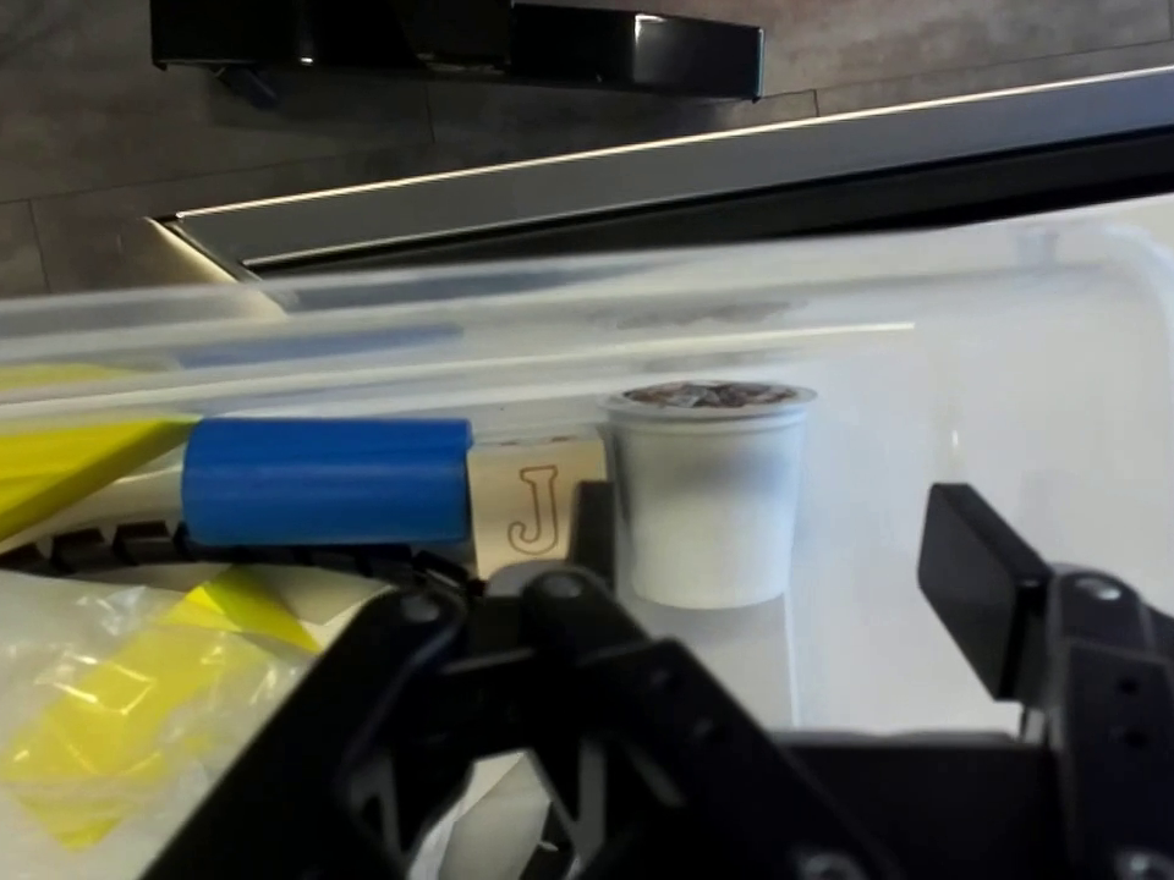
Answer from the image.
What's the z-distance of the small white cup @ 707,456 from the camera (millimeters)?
The camera is 205 mm from the small white cup @ 707,456.

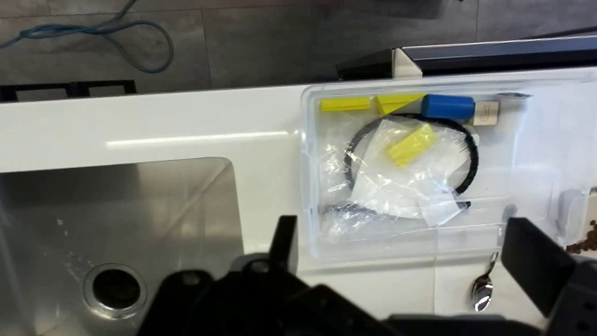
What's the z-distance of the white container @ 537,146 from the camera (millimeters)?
The camera is 543 mm from the white container @ 537,146.

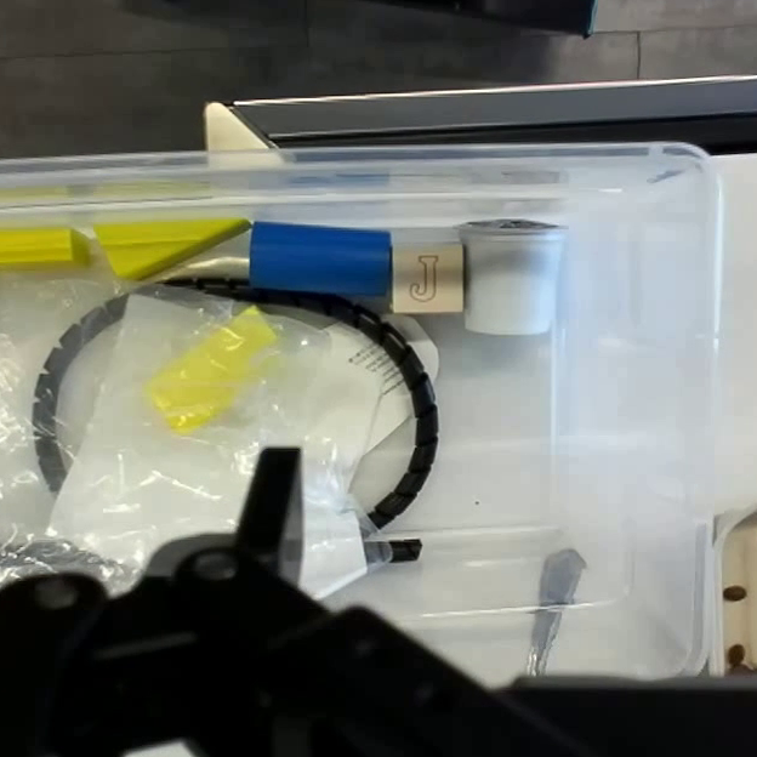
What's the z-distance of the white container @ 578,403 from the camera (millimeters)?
The camera is 430 mm from the white container @ 578,403.

